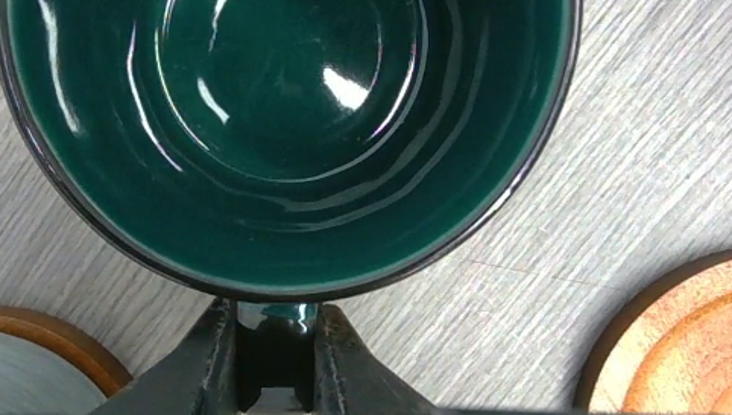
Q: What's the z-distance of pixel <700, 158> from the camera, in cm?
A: 19.9
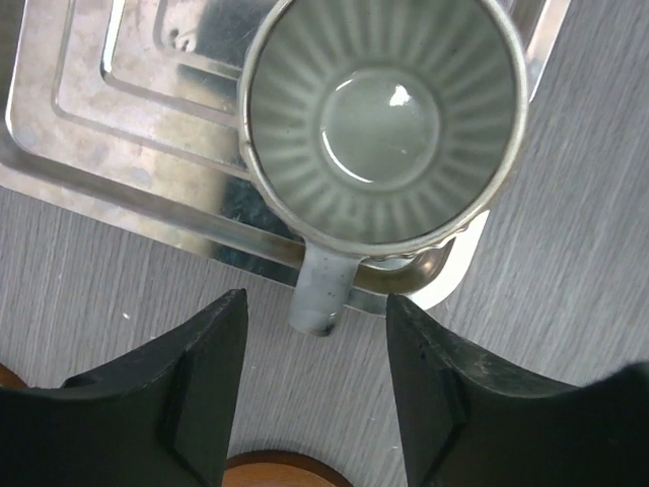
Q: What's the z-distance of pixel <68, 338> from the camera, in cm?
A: 23.6
